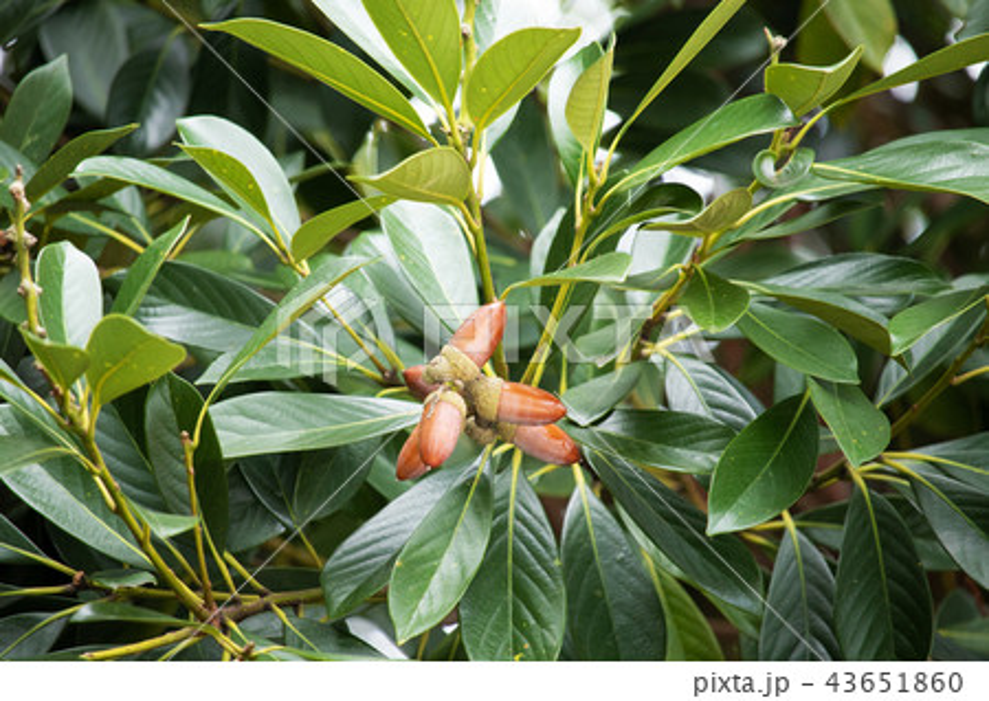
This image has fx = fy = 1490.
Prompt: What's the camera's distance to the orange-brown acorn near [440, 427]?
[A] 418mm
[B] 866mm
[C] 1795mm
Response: [A]

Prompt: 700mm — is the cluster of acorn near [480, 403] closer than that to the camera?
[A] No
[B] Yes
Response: [B]

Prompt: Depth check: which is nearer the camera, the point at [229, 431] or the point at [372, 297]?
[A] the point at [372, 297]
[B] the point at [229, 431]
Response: [B]

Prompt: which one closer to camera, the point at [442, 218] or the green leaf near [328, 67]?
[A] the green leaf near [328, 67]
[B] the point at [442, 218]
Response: [A]

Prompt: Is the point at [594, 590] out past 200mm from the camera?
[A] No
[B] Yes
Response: [B]

